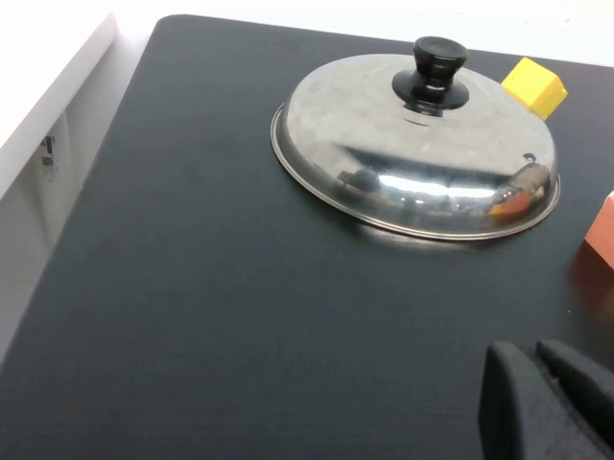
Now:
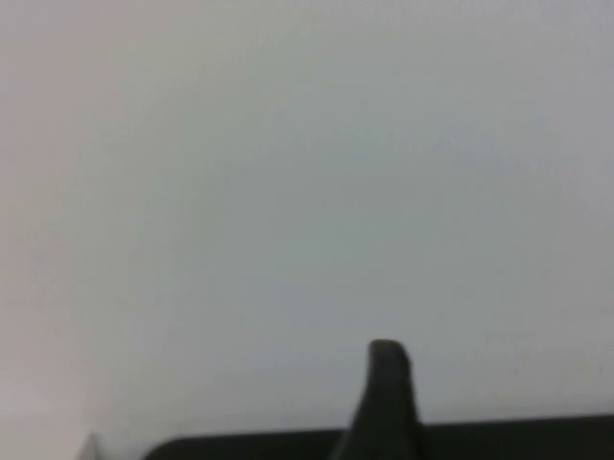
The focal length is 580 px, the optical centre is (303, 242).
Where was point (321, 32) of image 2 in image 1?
out of view
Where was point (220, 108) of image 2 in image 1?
out of view
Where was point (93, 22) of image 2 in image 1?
out of view
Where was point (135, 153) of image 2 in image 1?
out of view
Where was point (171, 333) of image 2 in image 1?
out of view
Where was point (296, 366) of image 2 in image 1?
out of view
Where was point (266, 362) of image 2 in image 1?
out of view
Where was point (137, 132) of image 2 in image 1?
out of view
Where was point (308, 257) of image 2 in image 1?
out of view
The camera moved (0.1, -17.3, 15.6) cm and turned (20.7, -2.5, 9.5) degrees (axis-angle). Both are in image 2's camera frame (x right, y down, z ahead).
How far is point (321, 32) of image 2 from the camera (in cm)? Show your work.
Match in image 1: out of view, so can't triangulate
Depth by eye ≈ 37.9 cm
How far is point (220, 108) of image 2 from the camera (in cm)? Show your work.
Match in image 1: out of view, so can't triangulate
Depth by eye ≈ 39.1 cm
